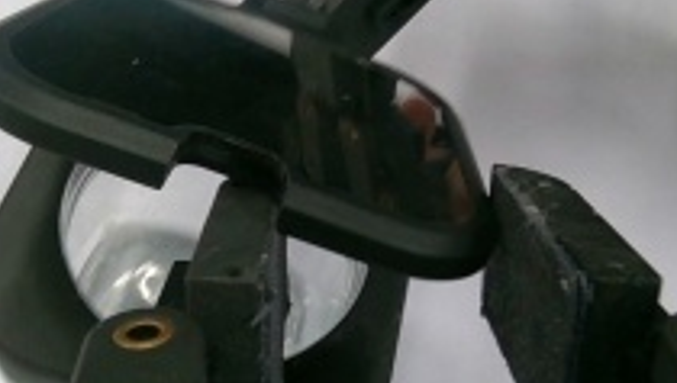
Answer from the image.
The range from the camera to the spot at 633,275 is 7.5 centimetres.
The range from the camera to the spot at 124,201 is 21.2 centimetres.
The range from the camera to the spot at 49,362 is 9.2 centimetres.
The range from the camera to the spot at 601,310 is 7.5 centimetres.
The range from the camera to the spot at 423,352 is 21.4 centimetres.
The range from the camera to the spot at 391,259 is 9.7 centimetres.
